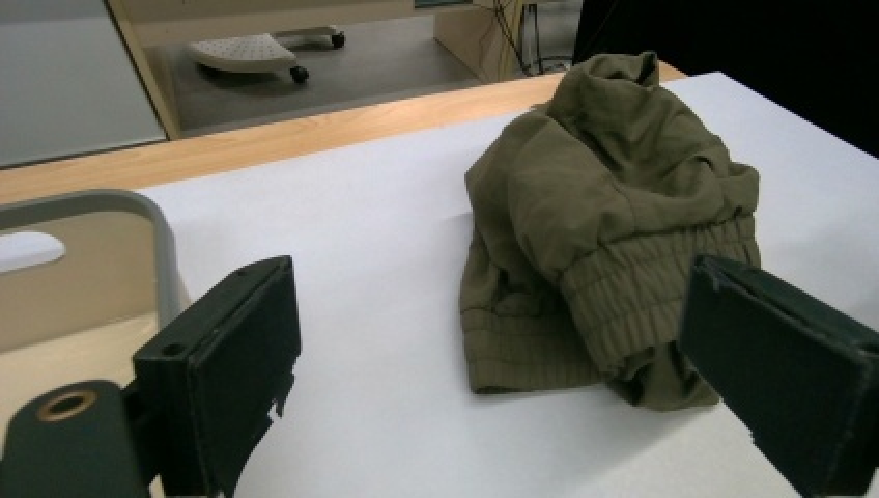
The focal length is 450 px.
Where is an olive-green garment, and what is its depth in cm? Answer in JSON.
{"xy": [612, 191], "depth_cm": 21.9}
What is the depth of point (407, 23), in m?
2.226
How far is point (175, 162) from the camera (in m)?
0.410
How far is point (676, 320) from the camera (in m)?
0.185
